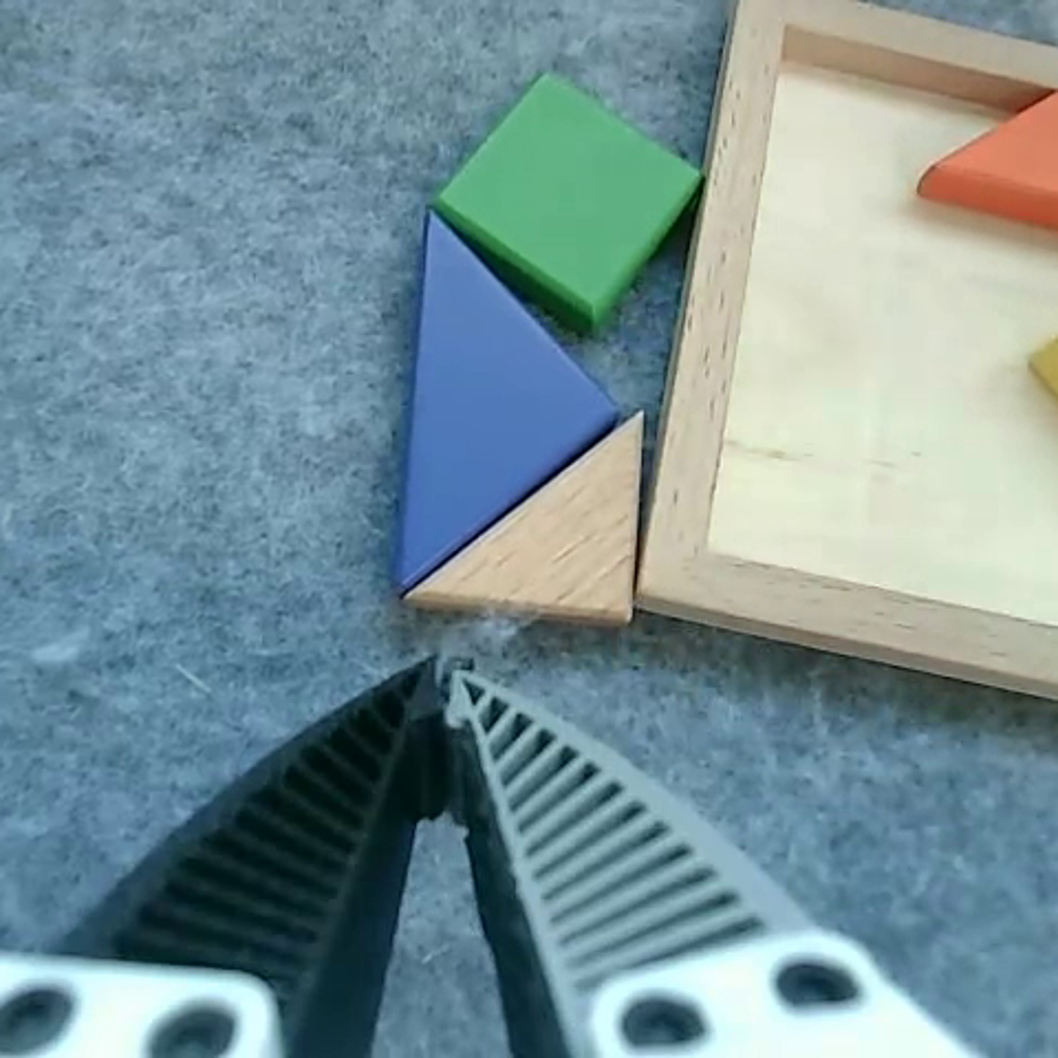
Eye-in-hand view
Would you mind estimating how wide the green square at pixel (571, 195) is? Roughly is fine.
About 32 millimetres.
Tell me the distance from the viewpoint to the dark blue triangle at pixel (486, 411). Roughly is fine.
Approximately 152 millimetres.
